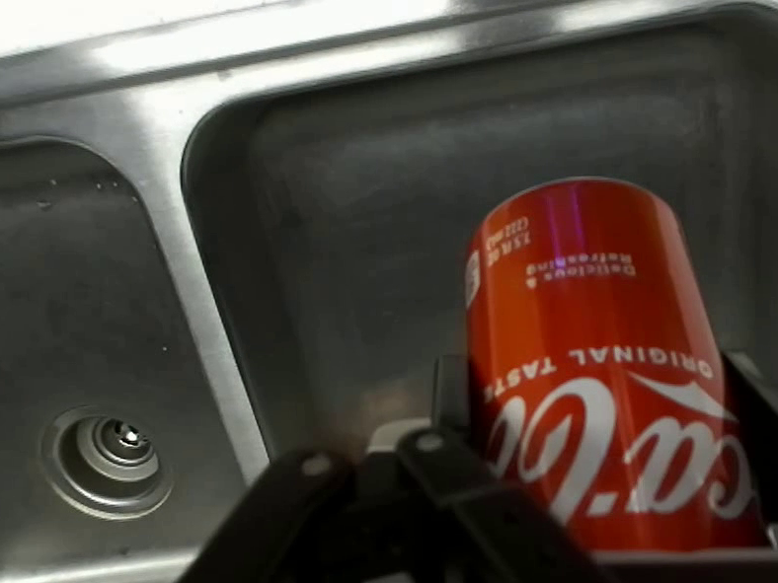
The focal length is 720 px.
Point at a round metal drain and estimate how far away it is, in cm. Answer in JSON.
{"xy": [102, 463], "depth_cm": 65.3}
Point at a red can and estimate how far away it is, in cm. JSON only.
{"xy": [606, 425], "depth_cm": 12.9}
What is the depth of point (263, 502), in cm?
10.7
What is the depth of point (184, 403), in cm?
60.7
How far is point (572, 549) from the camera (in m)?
0.091
